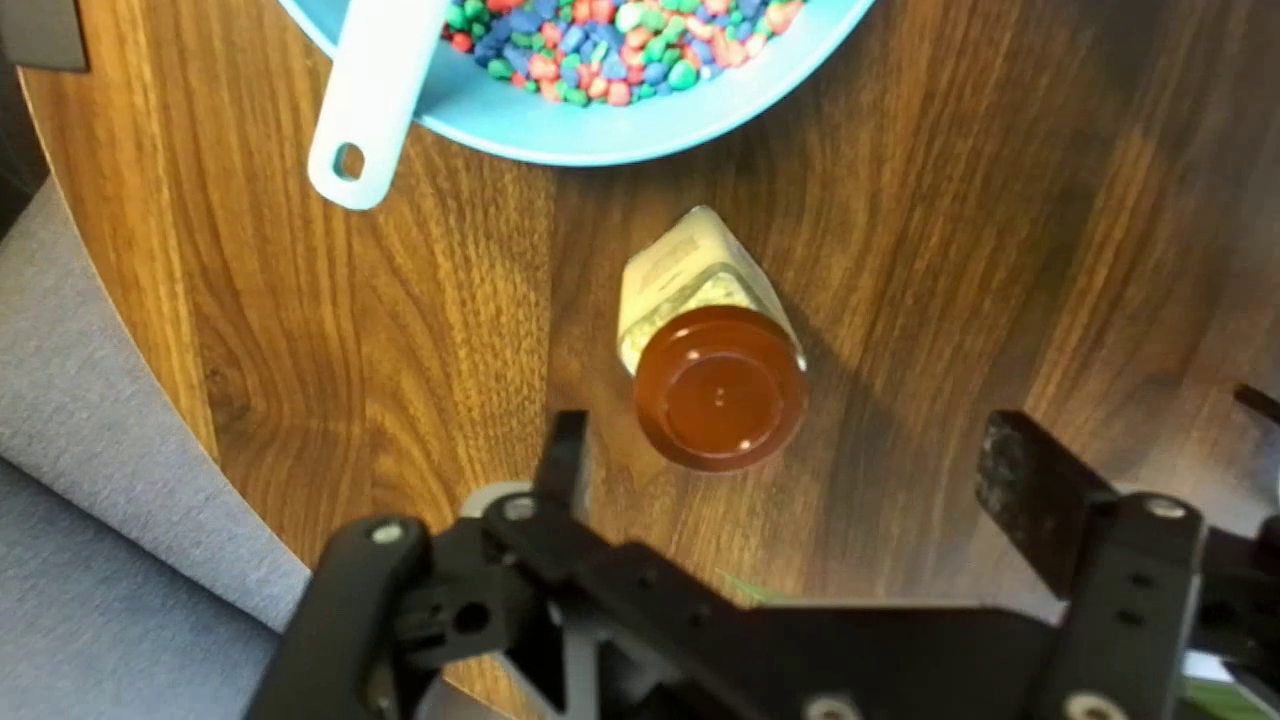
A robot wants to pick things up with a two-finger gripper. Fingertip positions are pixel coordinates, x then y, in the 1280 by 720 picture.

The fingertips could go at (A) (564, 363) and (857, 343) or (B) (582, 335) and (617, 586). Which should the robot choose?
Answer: A

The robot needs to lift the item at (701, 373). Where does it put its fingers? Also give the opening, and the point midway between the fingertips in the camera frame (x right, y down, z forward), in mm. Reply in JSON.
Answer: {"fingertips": [[594, 377], [829, 328]], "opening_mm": 64, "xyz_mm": [17, -3, 195]}

